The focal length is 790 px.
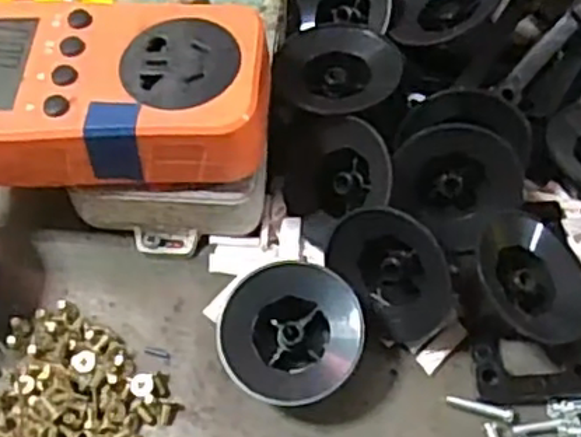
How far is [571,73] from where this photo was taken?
1.127 feet

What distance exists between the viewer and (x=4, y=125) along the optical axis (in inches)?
10.48

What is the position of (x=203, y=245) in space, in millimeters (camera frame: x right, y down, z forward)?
(-34, 11, 311)

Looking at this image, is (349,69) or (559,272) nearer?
(559,272)

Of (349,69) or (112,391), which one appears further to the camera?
(349,69)

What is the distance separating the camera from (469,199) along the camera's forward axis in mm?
303

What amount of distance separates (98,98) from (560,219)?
17.5 cm

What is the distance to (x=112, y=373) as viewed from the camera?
27.9 cm

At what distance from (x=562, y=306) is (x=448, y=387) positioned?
0.160 feet

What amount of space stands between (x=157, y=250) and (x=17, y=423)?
0.083 m

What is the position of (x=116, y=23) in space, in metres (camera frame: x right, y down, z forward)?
(-0.063, -0.071, 0.288)

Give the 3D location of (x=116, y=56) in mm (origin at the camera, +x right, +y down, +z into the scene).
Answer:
(-61, -57, 279)

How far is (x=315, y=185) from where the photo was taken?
1.008 ft

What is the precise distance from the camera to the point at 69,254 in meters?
0.314

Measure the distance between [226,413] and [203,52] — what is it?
127mm

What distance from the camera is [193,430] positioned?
273mm

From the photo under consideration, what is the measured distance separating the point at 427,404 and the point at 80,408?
0.121m

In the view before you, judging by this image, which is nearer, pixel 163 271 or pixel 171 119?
pixel 171 119

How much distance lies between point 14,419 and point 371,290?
135mm

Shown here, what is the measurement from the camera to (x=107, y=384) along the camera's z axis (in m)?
0.276

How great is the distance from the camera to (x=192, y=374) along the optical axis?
28.4 cm
